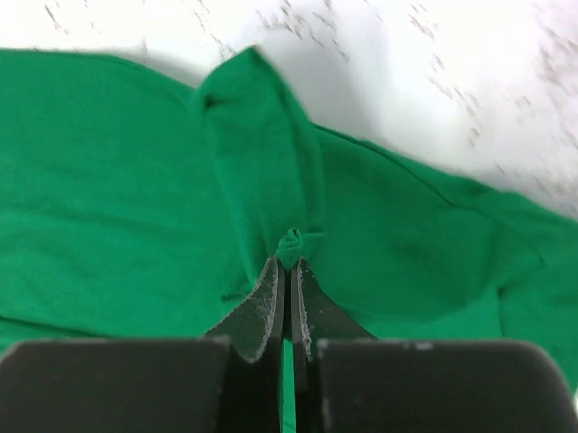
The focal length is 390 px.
Query: Say the depth of point (510,229). Use cm. Tell me briefly.
Result: Somewhere near 22.1 cm.
Query: Say the depth of point (206,221). Use cm. Tell me briefly.
Result: Somewhere near 26.1 cm.
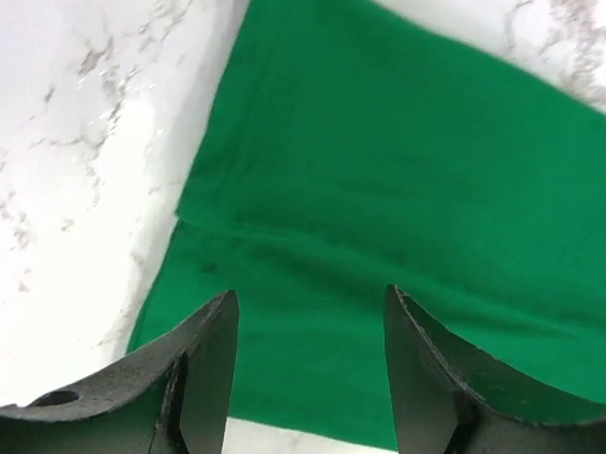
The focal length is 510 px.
Query: Say the depth of point (146,104). Use cm. Tell me briefly.
Result: Somewhere near 21.7 cm.
Query: Say the depth of point (101,159). Use cm. Tell me briefly.
Result: Somewhere near 21.9 cm.
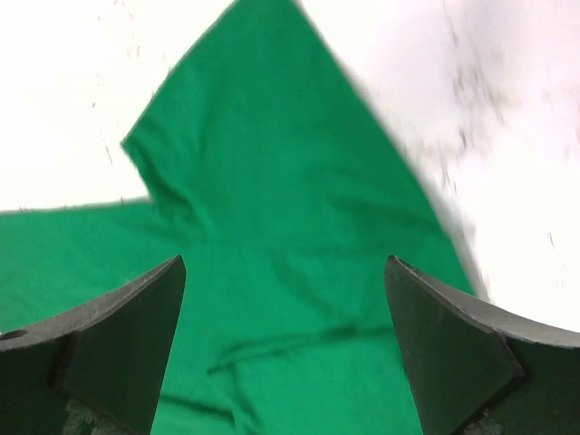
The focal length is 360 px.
Query: Say the depth of point (508,246). Use cm. Tell me briefly.
Result: Somewhere near 19.3 cm.
Query: Say the depth of point (577,91). Use cm. Tell me briefly.
Result: Somewhere near 16.2 cm.
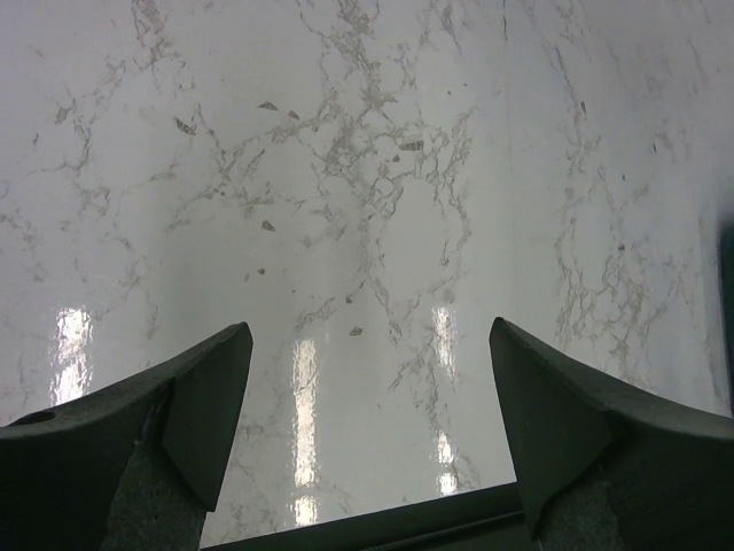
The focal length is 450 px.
Query: Say the depth of point (499,377). Use cm. Tell me briefly.
Result: Somewhere near 13.9 cm.
Query: Say the depth of point (190,343). Use cm. Tell me briefly.
Result: Somewhere near 29.8 cm.
